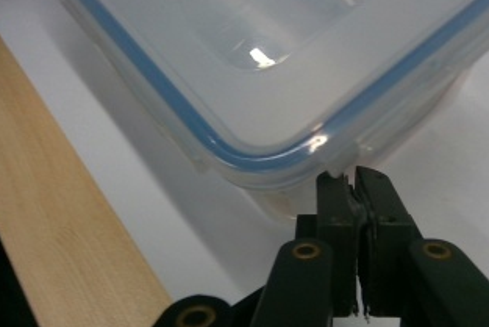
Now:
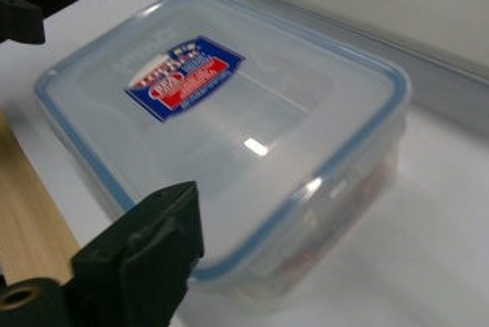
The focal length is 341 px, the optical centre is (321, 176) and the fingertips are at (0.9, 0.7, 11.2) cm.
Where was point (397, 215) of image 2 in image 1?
[456, 135]
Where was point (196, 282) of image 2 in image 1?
[239, 172]
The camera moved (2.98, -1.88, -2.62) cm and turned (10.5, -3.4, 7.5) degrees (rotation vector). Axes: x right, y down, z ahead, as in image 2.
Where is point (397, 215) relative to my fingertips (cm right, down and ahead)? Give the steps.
Match in image 1: (456, 135)
Lens distortion: small
Corrected for the turn = (456, 135) rotated by (-10.5, 3.4, -7.5) degrees = (476, 178)
Shift in x = 476 - 397 = 79 px
Pixels from centre = 476 - 321 = 155 px
Depth = (focal length · move right - pixels from centre · move ahead) / shift = (341 · 2.98 - 155 · (-2.62)) / 79 = (1016.18 - (-406.1)) / 79 = 1422.28 / 79 = 18.0 cm
Right of the camera = (x - centre x) · depth / focal length = (397 - 321) · 18.0 / 341 = 4.0 cm
Down from the camera = (y - centre y) · depth / focal length = (215 - 176) · 18.0 / 341 = 2.1 cm
From the fingertips = (right, down, depth) - fingertips = (4.0, 2.1, 18.0) - (0.9, 0.7, 11.2) = (3.1, 1.4, 6.8) cm
Between the fingers? no
